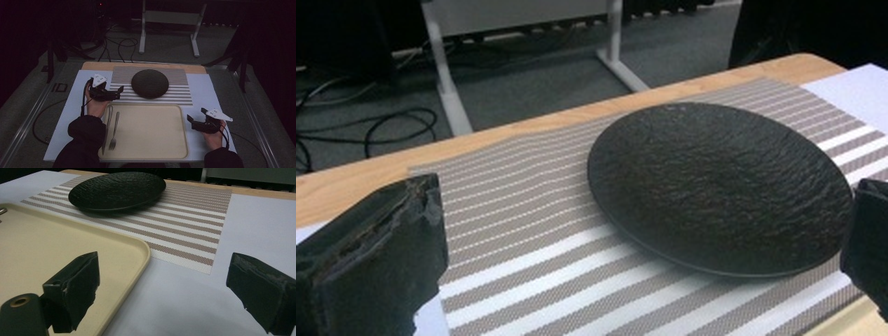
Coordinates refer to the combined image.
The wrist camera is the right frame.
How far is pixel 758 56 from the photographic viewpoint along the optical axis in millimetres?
1392

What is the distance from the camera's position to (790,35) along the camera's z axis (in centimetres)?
125.8

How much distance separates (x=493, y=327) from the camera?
0.243m

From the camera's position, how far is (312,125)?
1.538 metres

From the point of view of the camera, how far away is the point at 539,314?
250 mm

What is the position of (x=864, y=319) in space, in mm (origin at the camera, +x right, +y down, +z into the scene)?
(171, 95, 243)

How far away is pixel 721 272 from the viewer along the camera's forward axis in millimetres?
247

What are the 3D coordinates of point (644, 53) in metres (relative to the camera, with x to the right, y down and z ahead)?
(0.264, -0.582, 2.044)

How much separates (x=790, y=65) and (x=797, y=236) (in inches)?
14.93

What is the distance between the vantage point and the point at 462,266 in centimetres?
27.7

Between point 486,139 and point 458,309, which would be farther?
point 486,139

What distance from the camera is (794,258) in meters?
0.261

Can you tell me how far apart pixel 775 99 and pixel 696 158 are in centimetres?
17.8

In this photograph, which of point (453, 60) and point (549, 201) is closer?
point (549, 201)

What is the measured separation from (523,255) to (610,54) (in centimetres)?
167.1

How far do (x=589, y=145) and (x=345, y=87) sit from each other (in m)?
1.744

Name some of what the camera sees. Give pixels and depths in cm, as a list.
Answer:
- striped placemat [547, 260]: 28.2 cm

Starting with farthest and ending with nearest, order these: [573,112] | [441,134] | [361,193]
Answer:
[441,134], [573,112], [361,193]
